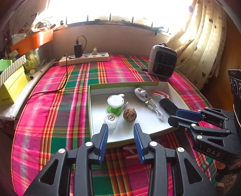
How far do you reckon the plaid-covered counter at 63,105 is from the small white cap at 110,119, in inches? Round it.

About 5 in.

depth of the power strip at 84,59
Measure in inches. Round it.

About 15 in.

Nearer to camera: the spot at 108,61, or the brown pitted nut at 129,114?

The brown pitted nut at 129,114.

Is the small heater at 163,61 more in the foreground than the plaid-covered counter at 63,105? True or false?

False.

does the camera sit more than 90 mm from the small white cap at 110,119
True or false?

True.

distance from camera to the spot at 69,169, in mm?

About 56 mm.

